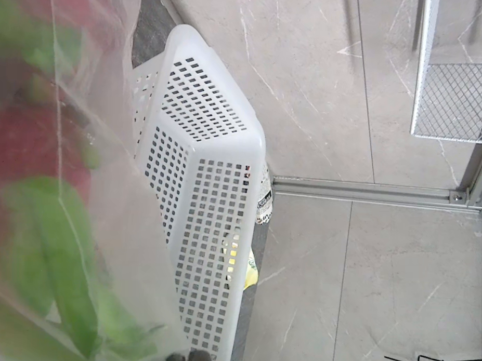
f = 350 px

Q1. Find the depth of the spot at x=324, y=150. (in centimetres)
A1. about 79.9 centimeters

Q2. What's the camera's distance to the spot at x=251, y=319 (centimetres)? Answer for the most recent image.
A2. about 90.0 centimeters

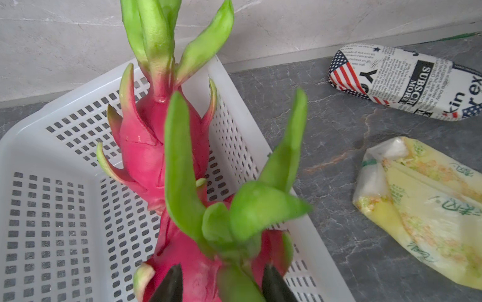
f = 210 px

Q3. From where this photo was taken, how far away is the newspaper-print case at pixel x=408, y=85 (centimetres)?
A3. about 26.8 centimeters

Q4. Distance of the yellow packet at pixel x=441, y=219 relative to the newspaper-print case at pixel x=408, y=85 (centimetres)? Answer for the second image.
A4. about 14.6 centimeters

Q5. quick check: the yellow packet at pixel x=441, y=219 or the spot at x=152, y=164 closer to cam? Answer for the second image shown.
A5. the spot at x=152, y=164

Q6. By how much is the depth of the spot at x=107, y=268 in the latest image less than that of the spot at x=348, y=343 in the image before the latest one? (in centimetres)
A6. 57.6 centimeters

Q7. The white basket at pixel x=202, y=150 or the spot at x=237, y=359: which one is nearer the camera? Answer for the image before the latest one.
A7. the white basket at pixel x=202, y=150

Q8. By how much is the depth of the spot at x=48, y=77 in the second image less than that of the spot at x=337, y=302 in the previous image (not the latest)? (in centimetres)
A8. 48.6 centimeters

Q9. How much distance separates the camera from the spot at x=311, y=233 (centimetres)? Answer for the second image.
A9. about 14.9 centimeters

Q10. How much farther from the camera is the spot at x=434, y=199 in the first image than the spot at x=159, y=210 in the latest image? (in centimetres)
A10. 65.6 centimeters

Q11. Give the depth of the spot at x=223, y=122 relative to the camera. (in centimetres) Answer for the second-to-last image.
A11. about 46.5 centimeters

